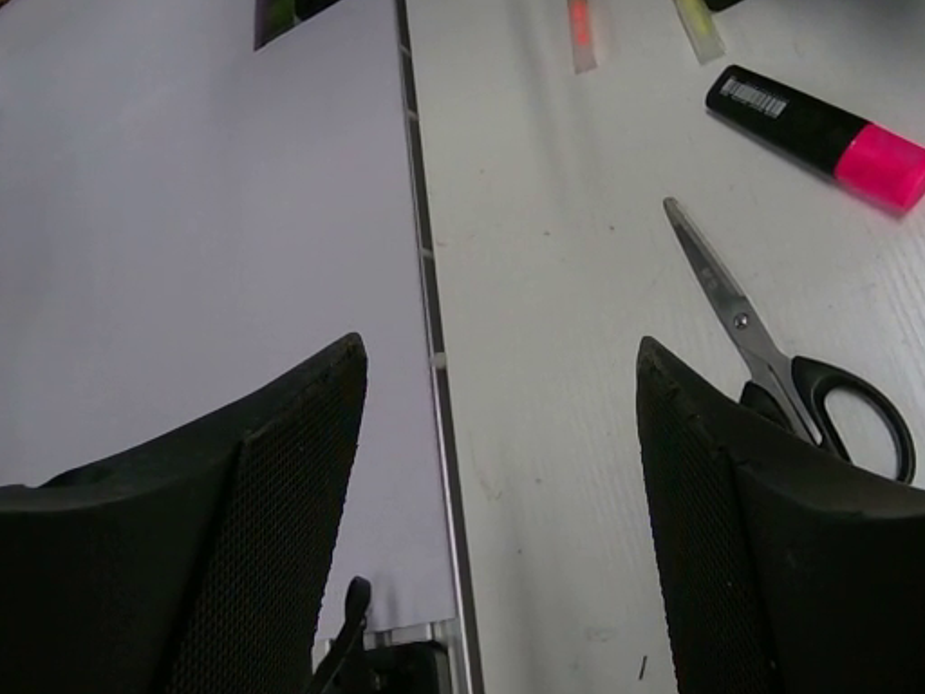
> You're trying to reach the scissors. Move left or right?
Right.
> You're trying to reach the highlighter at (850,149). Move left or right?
Right.
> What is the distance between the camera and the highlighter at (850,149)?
0.291 m.
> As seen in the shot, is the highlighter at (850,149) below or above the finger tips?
Above.
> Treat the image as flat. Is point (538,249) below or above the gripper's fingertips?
Above.
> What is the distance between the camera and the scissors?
0.282 m.
